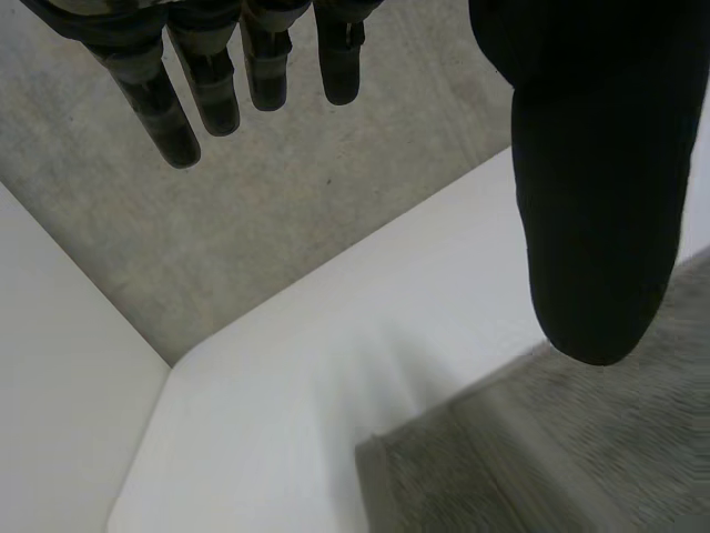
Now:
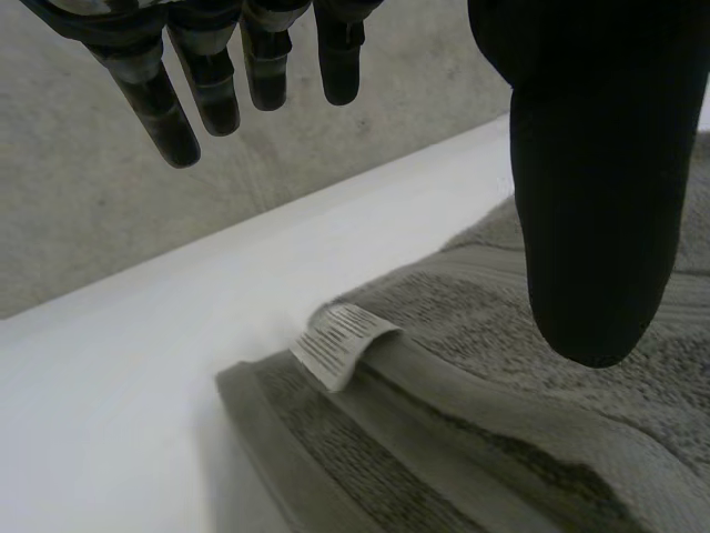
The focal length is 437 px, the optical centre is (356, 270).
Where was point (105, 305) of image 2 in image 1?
[369, 281]
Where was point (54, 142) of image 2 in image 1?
[287, 133]
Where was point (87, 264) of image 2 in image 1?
[324, 243]
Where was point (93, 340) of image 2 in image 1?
[386, 317]
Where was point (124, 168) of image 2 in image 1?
[346, 145]
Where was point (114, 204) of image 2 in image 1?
[341, 182]
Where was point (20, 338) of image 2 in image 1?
[300, 317]
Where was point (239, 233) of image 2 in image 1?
[466, 192]
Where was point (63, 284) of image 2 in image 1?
[307, 263]
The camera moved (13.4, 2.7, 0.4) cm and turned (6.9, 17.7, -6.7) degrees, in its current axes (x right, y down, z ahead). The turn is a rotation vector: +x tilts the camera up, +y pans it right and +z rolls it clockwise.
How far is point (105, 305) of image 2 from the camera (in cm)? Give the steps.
Same point in image 1: (369, 281)
Lens distortion: small
Corrected for the turn = (369, 281) rotated by (-6.9, -17.7, 6.7) degrees = (226, 329)
Disparity in x = 226 - 105 = 121 px
Pixels from centre = 226 - 356 = -130 px
Depth = (focal length * move right - pixels from centre * move ahead) / disparity = (437 * 13.4 - (-130) * 0.4) / 121 = (5855.8 - (-52)) / 121 = 5907.8 / 121 = 48.8 cm
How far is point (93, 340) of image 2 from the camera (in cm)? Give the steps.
Same point in image 1: (386, 317)
Lens distortion: small
Corrected for the turn = (386, 317) rotated by (-6.9, -17.7, 6.7) degrees = (239, 369)
Disparity in x = 239 - 93 = 146 px
Pixels from centre = 239 - 356 = -117 px
Depth = (focal length * move right - pixels from centre * move ahead) / disparity = (437 * 13.4 - (-117) * 0.4) / 146 = (5855.8 - (-46.8)) / 146 = 5902.6 / 146 = 40.4 cm
